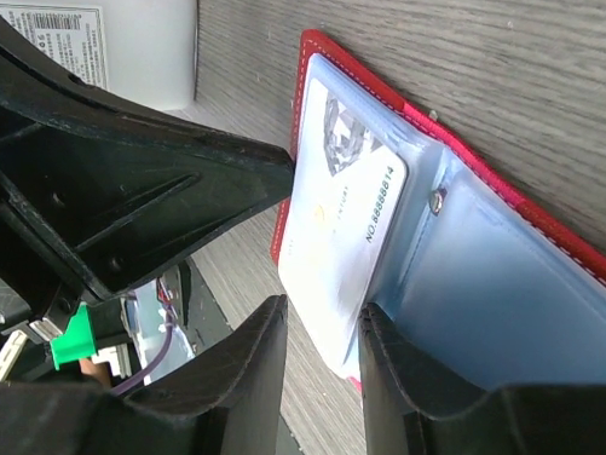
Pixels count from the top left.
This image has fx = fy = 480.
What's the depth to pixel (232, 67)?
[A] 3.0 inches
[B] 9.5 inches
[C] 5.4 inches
B
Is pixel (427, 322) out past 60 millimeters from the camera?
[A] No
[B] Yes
B
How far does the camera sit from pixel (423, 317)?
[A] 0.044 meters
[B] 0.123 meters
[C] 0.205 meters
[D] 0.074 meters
B
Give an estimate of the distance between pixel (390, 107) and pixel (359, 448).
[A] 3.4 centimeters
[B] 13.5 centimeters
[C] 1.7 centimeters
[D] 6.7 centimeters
B
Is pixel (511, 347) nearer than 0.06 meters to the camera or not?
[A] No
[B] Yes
A
